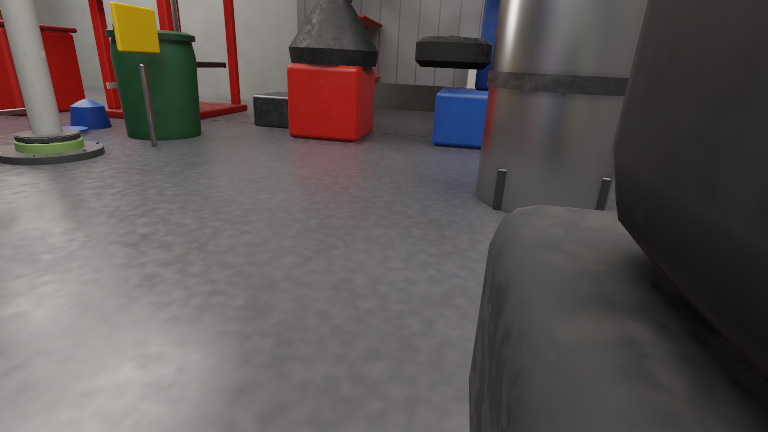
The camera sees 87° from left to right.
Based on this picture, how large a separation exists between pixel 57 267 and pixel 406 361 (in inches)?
43.58

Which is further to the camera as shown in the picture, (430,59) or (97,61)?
(97,61)

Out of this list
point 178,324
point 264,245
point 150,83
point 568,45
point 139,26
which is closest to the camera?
point 178,324

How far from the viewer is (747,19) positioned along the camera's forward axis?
14.3 cm

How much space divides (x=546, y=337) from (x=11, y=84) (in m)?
5.101

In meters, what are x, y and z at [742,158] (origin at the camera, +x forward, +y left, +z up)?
(0.138, -0.122, 0.020)

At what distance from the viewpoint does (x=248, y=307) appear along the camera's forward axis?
1.087m

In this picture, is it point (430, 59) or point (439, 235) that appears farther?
point (430, 59)

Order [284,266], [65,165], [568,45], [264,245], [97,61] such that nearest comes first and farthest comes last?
[284,266]
[264,245]
[568,45]
[65,165]
[97,61]

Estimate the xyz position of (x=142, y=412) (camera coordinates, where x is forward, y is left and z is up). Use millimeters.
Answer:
(755, 448, -365)

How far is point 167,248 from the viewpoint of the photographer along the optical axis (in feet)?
4.573

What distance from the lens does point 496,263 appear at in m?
0.375

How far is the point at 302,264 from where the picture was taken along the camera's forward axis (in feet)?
4.366

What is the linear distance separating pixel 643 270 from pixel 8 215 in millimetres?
2118

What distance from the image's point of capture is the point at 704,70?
0.165m

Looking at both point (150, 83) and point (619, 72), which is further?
point (150, 83)

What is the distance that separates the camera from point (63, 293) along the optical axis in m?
1.109

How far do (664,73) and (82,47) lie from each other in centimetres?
866.2

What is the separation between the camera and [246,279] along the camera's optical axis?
1.224 m

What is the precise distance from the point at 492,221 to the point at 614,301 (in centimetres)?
158.5

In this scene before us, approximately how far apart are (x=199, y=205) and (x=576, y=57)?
1690 mm

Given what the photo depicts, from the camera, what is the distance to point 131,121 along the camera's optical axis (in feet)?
10.050

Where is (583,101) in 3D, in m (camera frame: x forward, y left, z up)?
(1.643, -0.806, 0.463)
